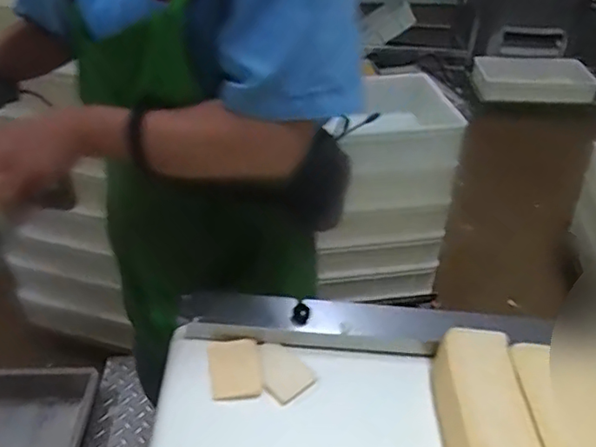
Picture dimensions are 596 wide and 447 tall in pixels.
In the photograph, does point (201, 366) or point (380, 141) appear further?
point (380, 141)

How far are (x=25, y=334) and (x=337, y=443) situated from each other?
1.483 metres

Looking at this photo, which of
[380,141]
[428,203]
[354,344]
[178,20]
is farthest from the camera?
[428,203]

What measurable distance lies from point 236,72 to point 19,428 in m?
1.419

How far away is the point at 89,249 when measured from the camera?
1.648m

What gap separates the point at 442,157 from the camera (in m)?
1.737

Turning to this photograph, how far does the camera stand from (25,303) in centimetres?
171.0

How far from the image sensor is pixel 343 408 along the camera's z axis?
0.633 meters

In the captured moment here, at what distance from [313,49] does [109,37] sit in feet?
0.818

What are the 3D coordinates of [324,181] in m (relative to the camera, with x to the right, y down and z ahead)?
(0.039, -0.062, 0.837)

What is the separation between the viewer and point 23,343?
1.792 metres

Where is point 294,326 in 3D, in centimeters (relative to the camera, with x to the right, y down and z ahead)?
(-0.4, 12.9, 70.8)

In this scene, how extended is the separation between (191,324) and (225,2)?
14.55 inches

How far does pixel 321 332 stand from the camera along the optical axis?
0.711 m

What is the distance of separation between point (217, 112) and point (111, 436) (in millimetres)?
1252

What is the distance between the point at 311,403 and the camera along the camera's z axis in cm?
63.4

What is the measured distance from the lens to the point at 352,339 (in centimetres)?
71.3

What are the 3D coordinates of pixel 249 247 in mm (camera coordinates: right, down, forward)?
(-70, 35, 820)

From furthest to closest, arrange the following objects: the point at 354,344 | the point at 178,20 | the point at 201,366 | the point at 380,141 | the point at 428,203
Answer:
the point at 428,203 → the point at 380,141 → the point at 354,344 → the point at 201,366 → the point at 178,20

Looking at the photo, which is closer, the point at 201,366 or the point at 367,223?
the point at 201,366

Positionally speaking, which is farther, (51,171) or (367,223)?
(367,223)

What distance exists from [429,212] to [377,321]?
1.161 m

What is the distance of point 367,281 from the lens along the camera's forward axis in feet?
6.255
